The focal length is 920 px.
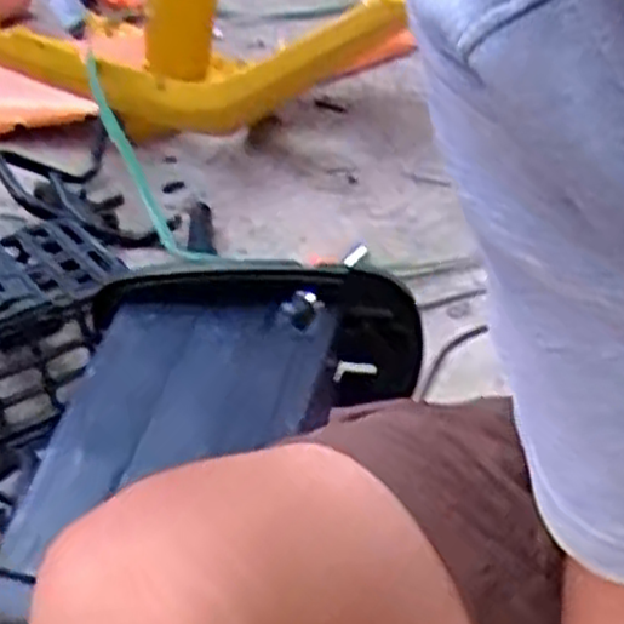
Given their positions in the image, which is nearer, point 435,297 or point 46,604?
point 46,604

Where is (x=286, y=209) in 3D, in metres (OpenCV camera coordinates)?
(-0.038, -0.151, 1.358)

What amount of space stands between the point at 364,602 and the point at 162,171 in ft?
4.108

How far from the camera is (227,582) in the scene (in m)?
0.320

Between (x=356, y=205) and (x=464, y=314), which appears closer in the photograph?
(x=464, y=314)

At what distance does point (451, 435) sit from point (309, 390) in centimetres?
37.9

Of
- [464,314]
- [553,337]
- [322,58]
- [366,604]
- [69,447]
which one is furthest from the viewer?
[322,58]

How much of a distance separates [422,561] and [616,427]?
10.3 cm

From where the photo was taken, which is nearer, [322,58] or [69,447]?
[69,447]

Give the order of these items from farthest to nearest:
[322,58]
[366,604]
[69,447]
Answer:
[322,58]
[69,447]
[366,604]

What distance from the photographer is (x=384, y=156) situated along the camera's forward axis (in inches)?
58.15

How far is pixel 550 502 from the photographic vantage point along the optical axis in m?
0.349

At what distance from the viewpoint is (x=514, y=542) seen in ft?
1.243

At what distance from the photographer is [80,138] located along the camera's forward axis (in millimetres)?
1501

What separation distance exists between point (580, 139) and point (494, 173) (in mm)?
36

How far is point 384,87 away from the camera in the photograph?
5.410 feet

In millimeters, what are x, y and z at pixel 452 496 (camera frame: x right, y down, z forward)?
(57, 74, 376)

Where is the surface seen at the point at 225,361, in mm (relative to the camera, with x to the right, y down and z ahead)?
(-73, 42, 781)

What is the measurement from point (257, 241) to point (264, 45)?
0.691 metres

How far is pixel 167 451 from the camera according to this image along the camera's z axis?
725mm

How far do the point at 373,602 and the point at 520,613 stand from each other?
0.069m

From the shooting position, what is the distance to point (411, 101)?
161.5 cm

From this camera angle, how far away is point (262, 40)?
6.048 ft
